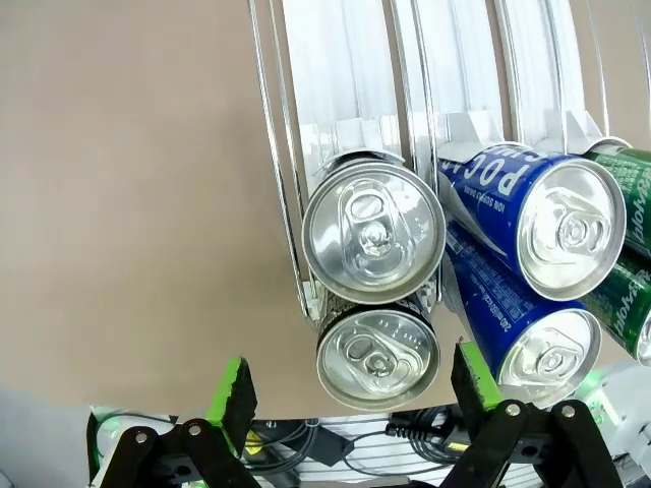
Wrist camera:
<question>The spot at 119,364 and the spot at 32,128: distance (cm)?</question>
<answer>23.9</answer>
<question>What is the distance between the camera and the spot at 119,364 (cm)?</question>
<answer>31.3</answer>
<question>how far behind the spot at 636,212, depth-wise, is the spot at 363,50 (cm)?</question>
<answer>9.0</answer>
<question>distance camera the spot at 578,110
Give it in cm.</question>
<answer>21.4</answer>
